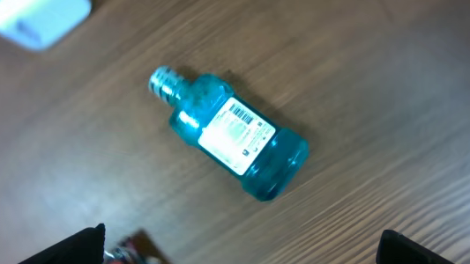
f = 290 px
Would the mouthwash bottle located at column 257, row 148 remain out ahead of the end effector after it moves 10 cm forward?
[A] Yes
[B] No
A
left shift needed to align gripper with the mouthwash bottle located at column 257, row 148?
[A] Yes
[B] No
B
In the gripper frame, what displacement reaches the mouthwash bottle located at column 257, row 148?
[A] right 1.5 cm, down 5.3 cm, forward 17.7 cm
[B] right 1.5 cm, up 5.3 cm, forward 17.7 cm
A
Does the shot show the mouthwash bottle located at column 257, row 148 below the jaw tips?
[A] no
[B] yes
A
